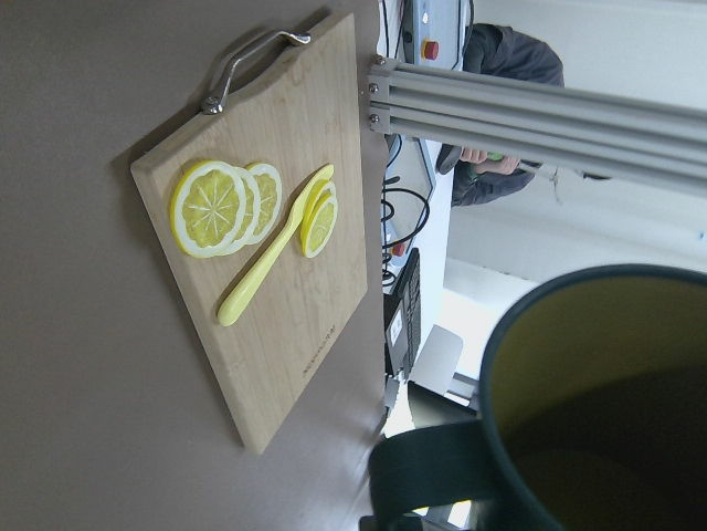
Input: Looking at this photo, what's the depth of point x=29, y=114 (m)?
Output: 0.215 m
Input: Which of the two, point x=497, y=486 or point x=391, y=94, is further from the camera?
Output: Point x=391, y=94
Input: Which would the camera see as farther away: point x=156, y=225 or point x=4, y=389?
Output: Point x=156, y=225
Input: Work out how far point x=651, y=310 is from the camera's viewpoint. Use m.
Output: 0.138 m
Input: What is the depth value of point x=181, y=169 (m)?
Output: 0.283 m
